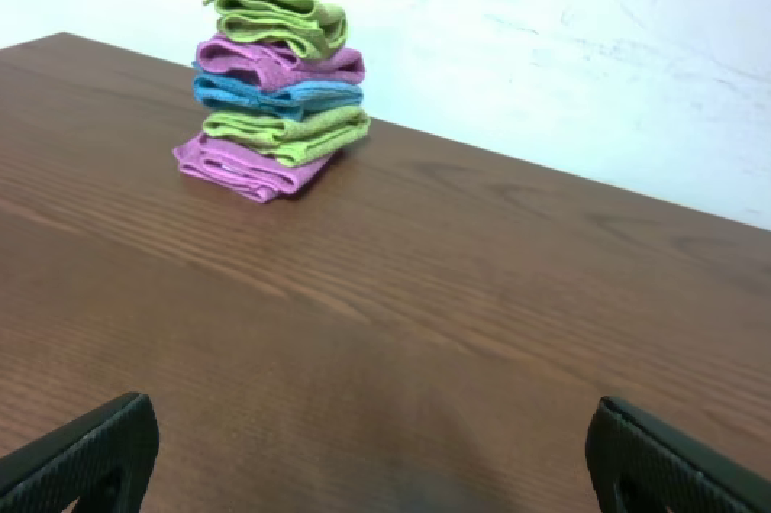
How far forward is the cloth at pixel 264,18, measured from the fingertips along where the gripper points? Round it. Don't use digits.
thirty-seven centimetres

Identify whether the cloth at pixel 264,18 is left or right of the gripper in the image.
left

